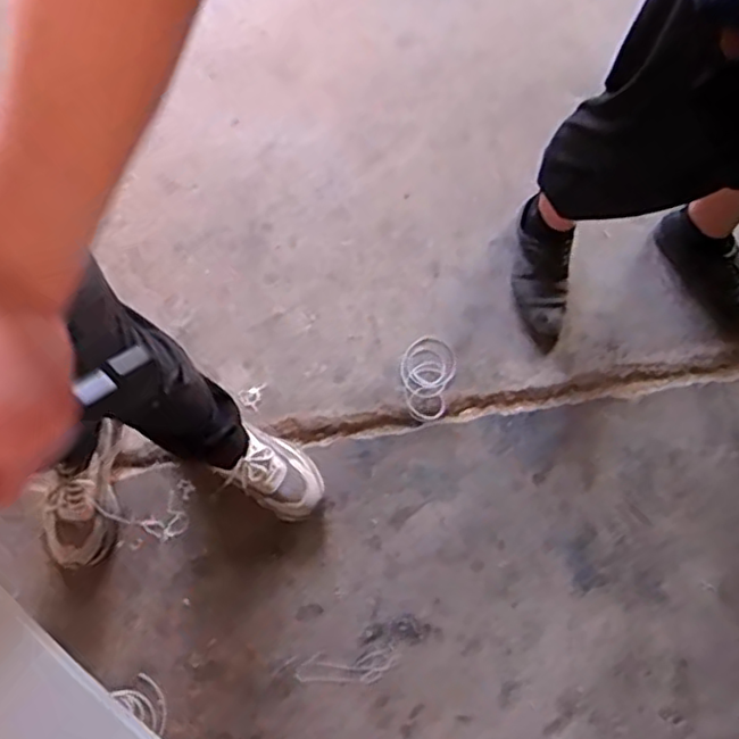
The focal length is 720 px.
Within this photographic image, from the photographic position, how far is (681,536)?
126.8cm

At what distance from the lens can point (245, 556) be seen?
4.023 ft

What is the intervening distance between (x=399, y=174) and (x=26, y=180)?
3.809 feet

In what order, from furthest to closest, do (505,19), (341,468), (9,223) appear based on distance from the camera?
(505,19) > (341,468) > (9,223)

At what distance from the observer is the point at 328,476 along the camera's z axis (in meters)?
1.296

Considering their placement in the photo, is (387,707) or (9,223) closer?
(9,223)

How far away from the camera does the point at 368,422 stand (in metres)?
1.291

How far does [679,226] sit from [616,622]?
0.727 m

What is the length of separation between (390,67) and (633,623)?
46.62 inches

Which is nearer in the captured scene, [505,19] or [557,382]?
[557,382]

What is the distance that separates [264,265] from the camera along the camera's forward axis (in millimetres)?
1357

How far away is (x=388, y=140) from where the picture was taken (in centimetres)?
147.0

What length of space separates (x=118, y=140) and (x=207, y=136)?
111.1cm

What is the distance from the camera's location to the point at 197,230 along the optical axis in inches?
53.87

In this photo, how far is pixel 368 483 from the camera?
1.301 m

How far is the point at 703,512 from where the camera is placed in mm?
1259

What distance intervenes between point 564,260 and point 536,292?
0.250 ft

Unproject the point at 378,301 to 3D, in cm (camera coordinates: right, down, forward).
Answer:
(1.6, -12.6, 134.2)

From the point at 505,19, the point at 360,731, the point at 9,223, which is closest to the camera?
the point at 9,223

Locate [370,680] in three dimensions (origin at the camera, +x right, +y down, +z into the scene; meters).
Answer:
(0.001, 0.515, 1.196)

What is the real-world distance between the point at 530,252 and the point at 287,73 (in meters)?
0.632

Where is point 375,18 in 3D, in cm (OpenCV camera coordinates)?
(1.3, -75.4, 155.0)
